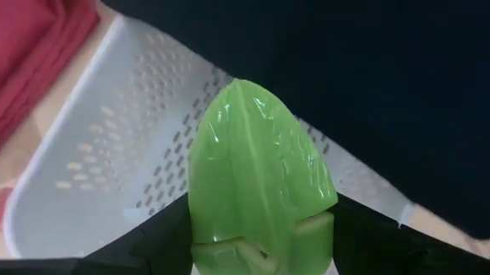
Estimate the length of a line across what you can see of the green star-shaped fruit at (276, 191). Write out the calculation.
Real size ≈ 4.8 cm
Edge pixels: (188, 191), (335, 191)
Apparent size = 335 - 188 = 147 px
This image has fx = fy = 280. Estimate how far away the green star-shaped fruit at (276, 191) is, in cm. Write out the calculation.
Depth = focal length × real size / apparent size = 280 × 4.8 / 147 = 9.1 cm
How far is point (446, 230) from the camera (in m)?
0.187
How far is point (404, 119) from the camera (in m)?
0.108
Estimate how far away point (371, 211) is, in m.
0.084
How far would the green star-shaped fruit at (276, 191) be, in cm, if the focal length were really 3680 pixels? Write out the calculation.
Depth = focal length × real size / apparent size = 3680 × 4.8 / 147 = 120.2 cm
